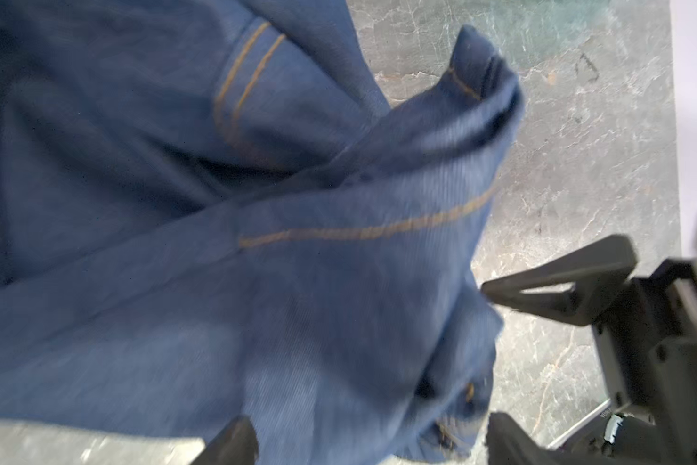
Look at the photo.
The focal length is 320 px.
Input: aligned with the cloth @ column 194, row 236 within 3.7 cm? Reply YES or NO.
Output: NO
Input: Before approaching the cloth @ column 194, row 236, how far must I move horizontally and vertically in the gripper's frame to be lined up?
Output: left: 6.9 cm / up: 3.5 cm
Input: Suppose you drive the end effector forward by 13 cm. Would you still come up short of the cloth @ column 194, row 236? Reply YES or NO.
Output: NO
